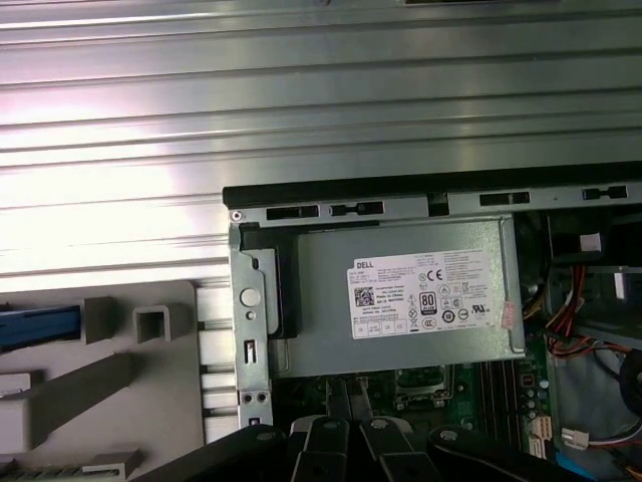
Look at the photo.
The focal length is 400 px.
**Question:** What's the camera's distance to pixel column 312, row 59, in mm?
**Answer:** 381

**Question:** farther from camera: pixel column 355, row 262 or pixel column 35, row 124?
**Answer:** pixel column 35, row 124

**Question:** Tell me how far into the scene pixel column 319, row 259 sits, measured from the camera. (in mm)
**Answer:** 213

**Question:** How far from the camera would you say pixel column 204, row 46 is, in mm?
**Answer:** 380

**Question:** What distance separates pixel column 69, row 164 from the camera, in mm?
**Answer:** 372

